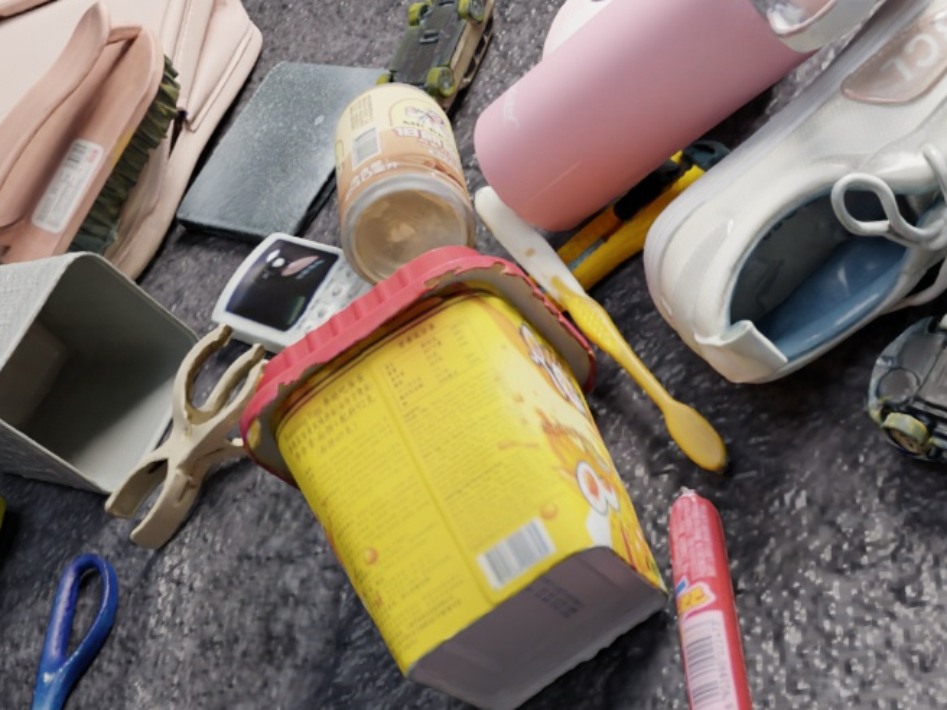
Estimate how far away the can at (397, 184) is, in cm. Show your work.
Edge pixels: (386, 83), (386, 279)
Actual span ≈ 9.1 cm
Span in the image = 279 - 83 = 196 px
Focal length ≈ 1320 px
Depth = focal length * actual span / span in the image = 1320 * 9.1 / 196 = 61.3 cm
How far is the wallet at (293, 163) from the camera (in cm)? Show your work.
Edge pixels: (325, 64), (234, 237)
Actual span ≈ 10.8 cm
Span in the image = sqrt((325 - 234)^2 + (237 - 64)^2) = 195 px
Depth = focal length * actual span / span in the image = 1320 * 10.8 / 195 = 73.1 cm
